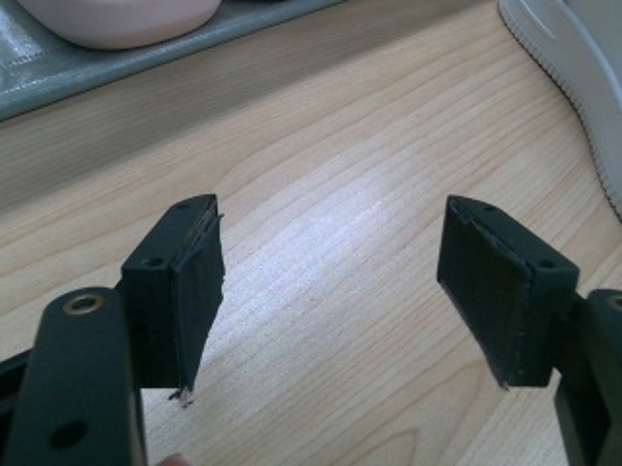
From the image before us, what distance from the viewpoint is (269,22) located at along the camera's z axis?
240 millimetres

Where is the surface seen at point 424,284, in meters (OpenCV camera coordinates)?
(0.048, 0.022, 0.178)

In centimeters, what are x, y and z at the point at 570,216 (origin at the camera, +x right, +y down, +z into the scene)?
(13.1, -0.8, 21.4)

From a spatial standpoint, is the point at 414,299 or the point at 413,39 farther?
the point at 413,39

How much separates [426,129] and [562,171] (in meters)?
0.079

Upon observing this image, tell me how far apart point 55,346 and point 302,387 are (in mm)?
99

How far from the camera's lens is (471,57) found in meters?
0.266

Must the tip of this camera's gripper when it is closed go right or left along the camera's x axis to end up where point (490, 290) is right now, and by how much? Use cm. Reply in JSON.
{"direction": "right", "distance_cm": 3.5}

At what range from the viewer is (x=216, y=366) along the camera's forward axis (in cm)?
14.5

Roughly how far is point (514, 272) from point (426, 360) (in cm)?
9.0

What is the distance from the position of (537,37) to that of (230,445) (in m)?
0.294

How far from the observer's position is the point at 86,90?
7.62 inches

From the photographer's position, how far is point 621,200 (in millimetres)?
218

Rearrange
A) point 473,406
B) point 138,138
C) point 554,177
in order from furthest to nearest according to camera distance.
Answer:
1. point 554,177
2. point 138,138
3. point 473,406

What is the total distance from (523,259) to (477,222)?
1.7 cm

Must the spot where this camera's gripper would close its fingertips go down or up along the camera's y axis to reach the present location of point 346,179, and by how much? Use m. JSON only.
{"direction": "up", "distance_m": 0.020}

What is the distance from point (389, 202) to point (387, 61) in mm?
102

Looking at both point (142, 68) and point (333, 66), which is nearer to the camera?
point (142, 68)

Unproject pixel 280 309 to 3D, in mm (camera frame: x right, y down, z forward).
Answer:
(-12, 29, 160)

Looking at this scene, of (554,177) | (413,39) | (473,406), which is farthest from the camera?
(413,39)

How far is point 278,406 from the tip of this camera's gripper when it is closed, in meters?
0.074

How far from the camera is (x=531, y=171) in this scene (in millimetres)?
225

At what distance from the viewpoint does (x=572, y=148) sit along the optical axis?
24.1cm

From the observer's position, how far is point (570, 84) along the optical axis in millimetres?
258

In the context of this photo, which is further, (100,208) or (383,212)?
(383,212)

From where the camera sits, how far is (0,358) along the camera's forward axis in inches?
5.24

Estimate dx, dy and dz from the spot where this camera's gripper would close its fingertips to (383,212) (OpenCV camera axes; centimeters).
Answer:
(3.0, -0.5, 8.5)
